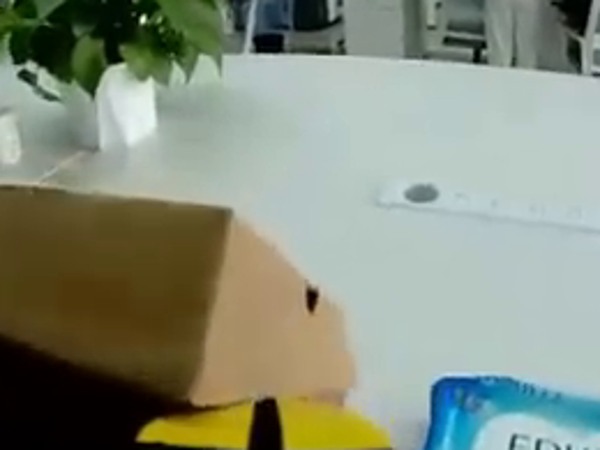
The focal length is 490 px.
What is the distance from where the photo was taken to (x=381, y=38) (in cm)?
301.2

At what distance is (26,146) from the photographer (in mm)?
729

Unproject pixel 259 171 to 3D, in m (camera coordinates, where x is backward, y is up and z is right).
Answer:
(-0.583, 0.064, -0.048)

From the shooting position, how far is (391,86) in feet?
2.79

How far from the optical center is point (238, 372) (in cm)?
10.5

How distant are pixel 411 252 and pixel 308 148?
0.25 m

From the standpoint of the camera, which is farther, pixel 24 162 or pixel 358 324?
pixel 24 162

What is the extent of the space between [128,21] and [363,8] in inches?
107.49

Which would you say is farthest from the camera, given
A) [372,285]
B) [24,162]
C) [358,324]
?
[24,162]

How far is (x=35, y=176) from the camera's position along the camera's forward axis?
24.38 inches

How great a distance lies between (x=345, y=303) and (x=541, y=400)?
0.18 metres

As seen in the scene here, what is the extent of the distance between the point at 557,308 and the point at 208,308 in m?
0.34

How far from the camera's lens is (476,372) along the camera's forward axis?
0.31 m

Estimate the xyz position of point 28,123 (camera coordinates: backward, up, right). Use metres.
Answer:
(-0.840, 0.191, -0.534)

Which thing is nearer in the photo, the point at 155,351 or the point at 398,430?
the point at 155,351

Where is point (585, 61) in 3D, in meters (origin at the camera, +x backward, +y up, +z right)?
(-2.177, 0.821, 1.544)

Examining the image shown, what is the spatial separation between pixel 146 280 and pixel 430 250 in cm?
35.9

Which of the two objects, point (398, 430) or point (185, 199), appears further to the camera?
point (185, 199)

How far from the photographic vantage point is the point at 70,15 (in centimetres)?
52.7

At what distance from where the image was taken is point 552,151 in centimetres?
58.3

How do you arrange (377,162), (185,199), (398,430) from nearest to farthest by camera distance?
(398,430) < (185,199) < (377,162)

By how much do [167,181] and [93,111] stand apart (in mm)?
182

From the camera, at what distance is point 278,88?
88.1 centimetres
